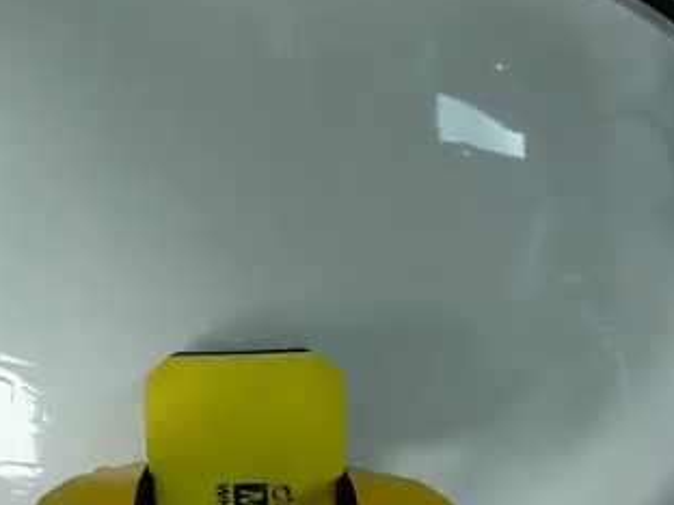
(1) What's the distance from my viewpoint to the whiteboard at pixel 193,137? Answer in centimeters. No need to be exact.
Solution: around 14 cm
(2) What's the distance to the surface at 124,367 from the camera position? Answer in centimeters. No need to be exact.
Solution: around 13 cm
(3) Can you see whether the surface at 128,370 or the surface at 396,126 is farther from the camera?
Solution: the surface at 396,126
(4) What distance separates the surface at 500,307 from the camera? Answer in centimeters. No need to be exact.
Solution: around 16 cm
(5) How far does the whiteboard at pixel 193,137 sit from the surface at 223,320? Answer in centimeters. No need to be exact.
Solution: around 6 cm
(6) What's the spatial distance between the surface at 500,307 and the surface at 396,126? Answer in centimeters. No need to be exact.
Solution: around 7 cm
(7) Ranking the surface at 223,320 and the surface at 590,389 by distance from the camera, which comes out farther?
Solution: the surface at 590,389
